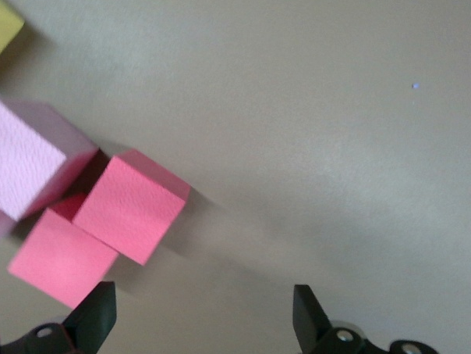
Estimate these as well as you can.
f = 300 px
the pink cube left or right of hand: Left.
Up/down to aim the gripper at the pink cube (camera frame): Up.
